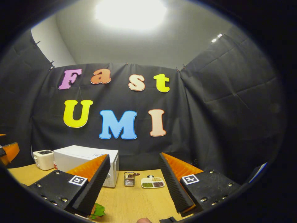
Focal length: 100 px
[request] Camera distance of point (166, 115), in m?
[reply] ~1.020 meters.
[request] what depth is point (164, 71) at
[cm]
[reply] ~117.6 centimeters.
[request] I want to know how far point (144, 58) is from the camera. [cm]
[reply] ~211.5 centimeters.
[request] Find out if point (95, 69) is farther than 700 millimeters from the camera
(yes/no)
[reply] Yes.
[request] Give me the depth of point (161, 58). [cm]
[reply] ~211.5 centimeters.
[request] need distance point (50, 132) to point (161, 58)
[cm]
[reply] ~263.5 centimeters.
